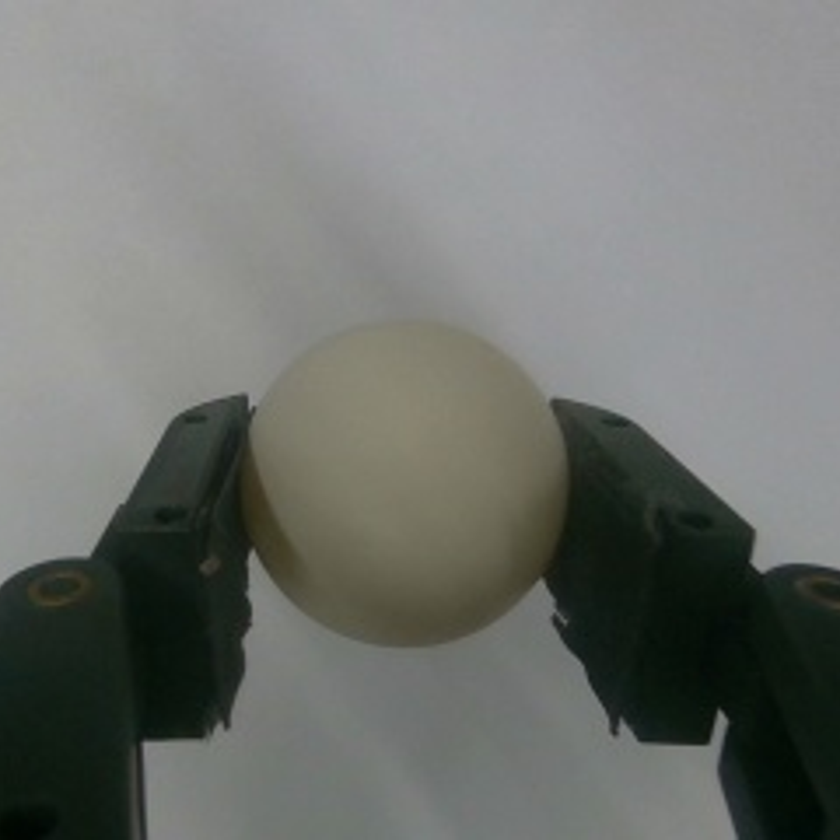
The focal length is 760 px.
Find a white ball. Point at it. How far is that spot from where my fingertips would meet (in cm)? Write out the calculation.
Where the fingertips would meet: pixel (381, 463), depth ≈ 11.2 cm
White ball: pixel (407, 463), depth ≈ 8.3 cm
Forward = object depth − fingertip depth = 8.3 − 11.2 = -2.9 cm
Right of the fingertips ≈ 0.1 cm
Down from the fingertips ≈ -0.2 cm
Total distance = √(forward² + right² + down²) = √((-2.9)² + 0.1² + (-0.2)²) = 2.9 cm
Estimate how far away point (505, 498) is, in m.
0.084
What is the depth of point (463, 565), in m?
0.082
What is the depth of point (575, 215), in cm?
23.5
